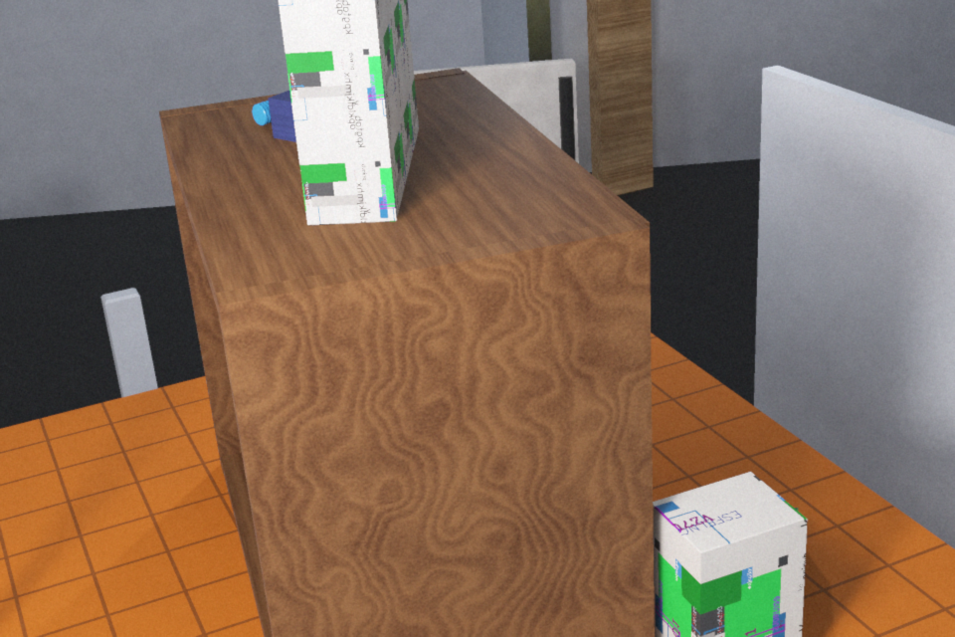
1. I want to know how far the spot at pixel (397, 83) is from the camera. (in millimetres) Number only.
808
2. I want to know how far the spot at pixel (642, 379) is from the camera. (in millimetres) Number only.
776
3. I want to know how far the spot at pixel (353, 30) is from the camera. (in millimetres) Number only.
724
